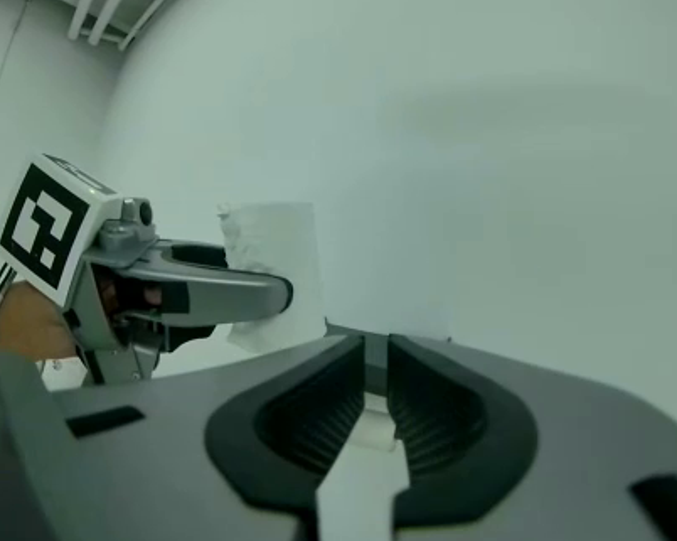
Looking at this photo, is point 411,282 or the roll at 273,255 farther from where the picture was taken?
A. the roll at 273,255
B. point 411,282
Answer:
B
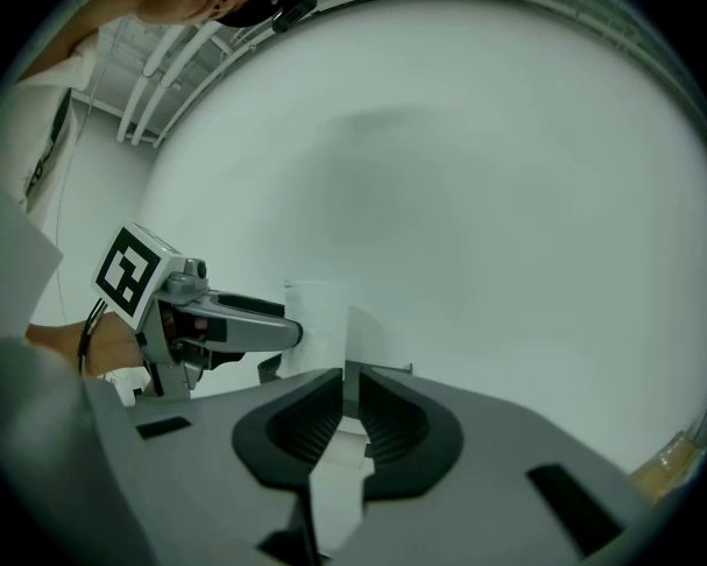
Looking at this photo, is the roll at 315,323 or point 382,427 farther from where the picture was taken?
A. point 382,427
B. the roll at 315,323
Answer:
B
